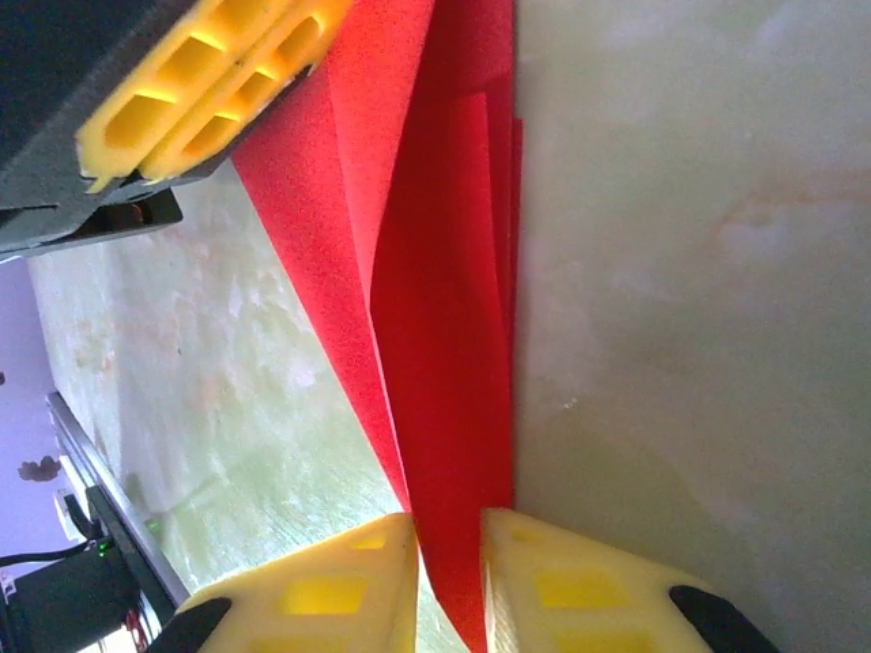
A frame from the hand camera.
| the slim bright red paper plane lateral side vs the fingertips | left |
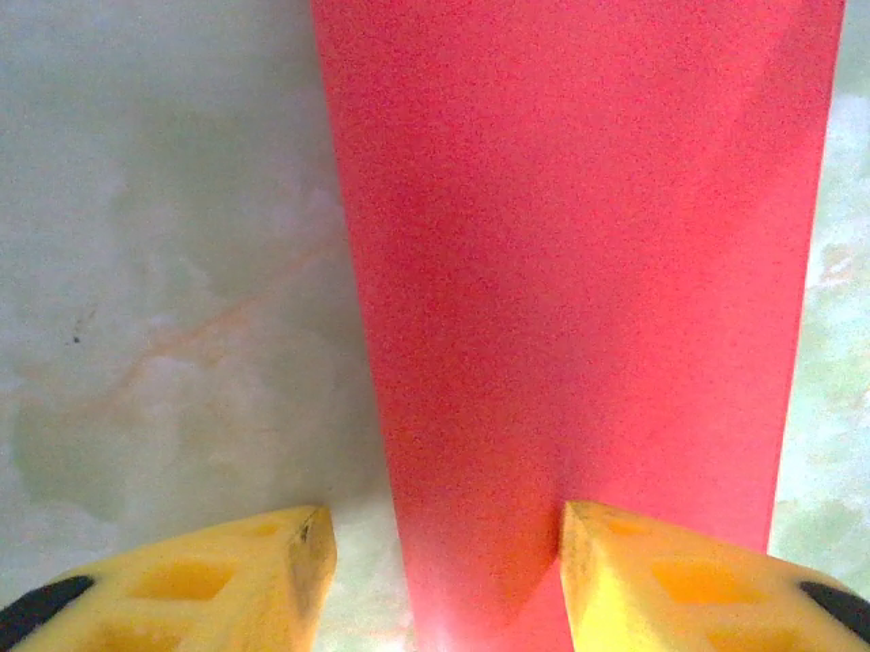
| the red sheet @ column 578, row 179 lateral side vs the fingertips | right |
